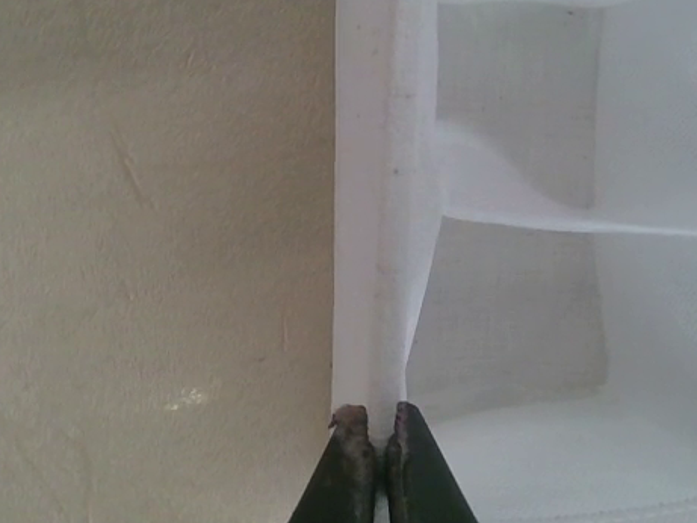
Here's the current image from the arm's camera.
* **camera range to point [89, 65]:** 160 mm
* **estimated depth of point [629, 290]:** 194 mm
* **Distance (point [439, 284], point [89, 65]):** 119 mm
* **sensor-to-point [15, 135] distance:** 161 mm
* **point [316, 141] observed depth:** 171 mm
* **depth to point [439, 284]:** 184 mm
* **depth reading for point [513, 177]:** 181 mm
* **distance from point [15, 135] to point [316, 141]:** 82 mm
